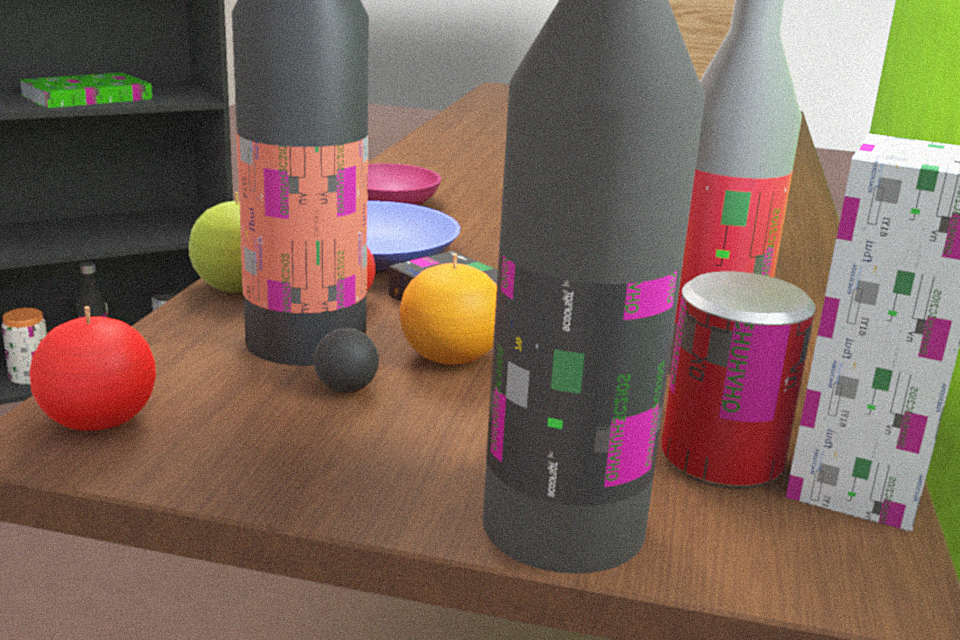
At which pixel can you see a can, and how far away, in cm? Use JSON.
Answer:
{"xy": [736, 378], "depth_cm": 56.0}

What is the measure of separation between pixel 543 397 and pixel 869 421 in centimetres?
19.5

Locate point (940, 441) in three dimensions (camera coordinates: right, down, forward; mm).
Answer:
(459, 121, 1014)

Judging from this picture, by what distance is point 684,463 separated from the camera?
0.595 meters

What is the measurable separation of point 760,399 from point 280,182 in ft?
1.081

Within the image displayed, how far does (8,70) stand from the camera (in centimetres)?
217.3

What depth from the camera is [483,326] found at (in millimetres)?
694

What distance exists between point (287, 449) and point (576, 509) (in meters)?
0.197

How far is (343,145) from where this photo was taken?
66.5 cm

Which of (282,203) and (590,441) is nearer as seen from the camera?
(590,441)

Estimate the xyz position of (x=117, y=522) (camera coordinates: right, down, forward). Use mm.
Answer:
(-197, 110, 553)

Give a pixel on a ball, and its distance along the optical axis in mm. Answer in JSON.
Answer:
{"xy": [346, 360], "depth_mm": 653}

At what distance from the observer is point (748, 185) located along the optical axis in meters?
0.660

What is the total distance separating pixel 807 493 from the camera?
22.73 inches

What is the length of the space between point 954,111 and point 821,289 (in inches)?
15.16

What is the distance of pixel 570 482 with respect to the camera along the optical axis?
1.603 ft

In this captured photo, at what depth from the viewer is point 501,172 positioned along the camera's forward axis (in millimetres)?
1235

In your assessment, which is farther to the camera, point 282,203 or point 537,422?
point 282,203

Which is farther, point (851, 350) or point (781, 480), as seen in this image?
point (781, 480)
